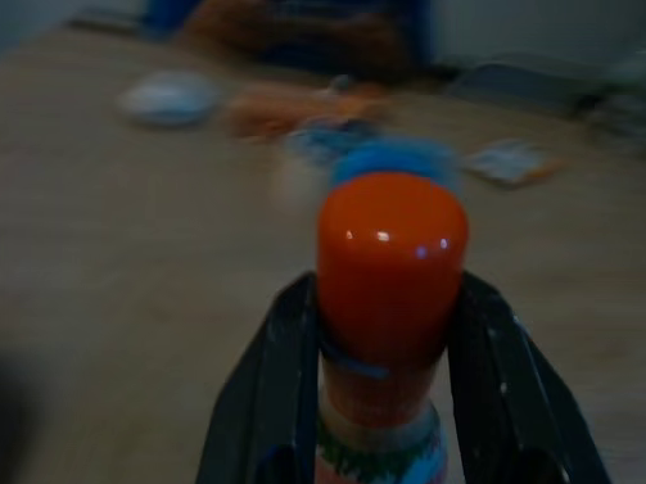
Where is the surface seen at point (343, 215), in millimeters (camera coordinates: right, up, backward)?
(3, 4, -84)

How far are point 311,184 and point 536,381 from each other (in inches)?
11.10

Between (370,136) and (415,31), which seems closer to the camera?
(370,136)

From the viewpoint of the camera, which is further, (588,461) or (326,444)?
(326,444)

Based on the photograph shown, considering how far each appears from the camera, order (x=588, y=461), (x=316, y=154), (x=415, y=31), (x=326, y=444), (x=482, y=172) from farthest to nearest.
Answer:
(x=415, y=31) → (x=482, y=172) → (x=316, y=154) → (x=326, y=444) → (x=588, y=461)

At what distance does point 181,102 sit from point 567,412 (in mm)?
423

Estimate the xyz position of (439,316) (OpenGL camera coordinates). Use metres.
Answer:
(0.020, -0.012, -0.087)

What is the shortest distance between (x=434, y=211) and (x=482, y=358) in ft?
0.081

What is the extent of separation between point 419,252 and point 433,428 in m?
0.049

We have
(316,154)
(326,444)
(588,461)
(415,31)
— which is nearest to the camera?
(588,461)

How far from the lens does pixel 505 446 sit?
0.068 metres

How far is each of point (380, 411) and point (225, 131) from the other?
38.9 centimetres

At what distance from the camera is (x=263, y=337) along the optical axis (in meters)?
0.082

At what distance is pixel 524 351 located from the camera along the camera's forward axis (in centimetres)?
7.6

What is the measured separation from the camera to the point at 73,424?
0.189 metres

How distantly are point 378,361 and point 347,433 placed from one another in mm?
23

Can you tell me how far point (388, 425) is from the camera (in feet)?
0.333

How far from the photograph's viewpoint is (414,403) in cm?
10.0

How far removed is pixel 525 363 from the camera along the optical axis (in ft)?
0.243

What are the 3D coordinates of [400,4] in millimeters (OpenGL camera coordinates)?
(123, 378, -820)

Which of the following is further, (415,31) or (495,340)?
(415,31)

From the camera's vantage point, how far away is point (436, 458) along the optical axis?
0.360 feet

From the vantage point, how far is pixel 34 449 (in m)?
0.180
